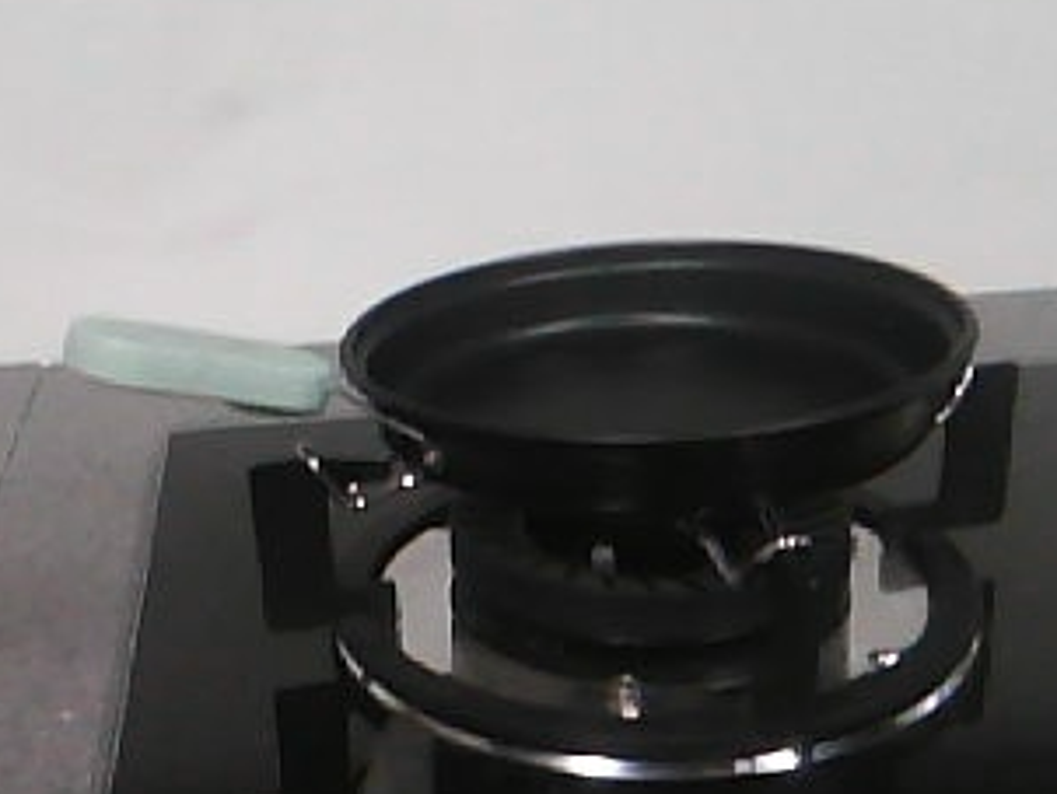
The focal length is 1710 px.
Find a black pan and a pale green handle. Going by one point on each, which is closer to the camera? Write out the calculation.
Black pan: pixel (666, 376), depth ≈ 51.0 cm
Pale green handle: pixel (131, 355), depth ≈ 38.4 cm
Depths: 38.4 < 51.0
Closer to the camera: pale green handle
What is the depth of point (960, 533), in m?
0.533
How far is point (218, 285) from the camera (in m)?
0.730
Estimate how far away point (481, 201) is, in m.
0.719
